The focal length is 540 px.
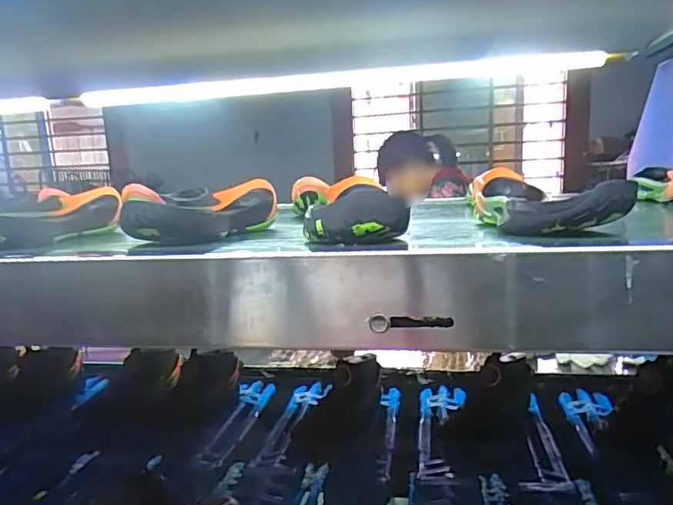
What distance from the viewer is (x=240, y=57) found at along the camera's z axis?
1.108 m

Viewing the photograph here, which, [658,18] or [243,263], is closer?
[243,263]

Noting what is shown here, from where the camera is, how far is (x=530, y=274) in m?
0.397

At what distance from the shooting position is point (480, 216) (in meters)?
0.633

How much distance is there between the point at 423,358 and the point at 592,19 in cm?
75.9

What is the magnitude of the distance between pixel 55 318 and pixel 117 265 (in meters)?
0.073

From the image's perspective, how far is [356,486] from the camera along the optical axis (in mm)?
1250

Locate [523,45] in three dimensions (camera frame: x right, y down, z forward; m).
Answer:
(0.369, -0.406, 1.093)

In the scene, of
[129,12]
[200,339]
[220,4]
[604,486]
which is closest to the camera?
[200,339]

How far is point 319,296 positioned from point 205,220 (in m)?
0.191

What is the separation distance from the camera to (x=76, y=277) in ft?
1.524

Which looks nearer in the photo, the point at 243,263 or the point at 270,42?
the point at 243,263

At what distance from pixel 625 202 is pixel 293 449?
74.8cm

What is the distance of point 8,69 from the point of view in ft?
3.991

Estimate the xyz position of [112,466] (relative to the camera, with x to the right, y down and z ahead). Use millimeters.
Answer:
(-390, 375, 913)

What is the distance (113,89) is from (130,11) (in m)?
0.338

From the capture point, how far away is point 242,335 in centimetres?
44.5

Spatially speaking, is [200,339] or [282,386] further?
[282,386]

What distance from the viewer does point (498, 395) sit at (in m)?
1.024

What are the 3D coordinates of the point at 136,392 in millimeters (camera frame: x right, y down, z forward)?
(-454, 319, 1201)

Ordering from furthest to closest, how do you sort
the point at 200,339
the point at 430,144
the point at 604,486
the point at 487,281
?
the point at 430,144 → the point at 604,486 → the point at 200,339 → the point at 487,281

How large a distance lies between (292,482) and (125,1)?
84.5 cm

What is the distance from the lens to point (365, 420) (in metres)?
1.019
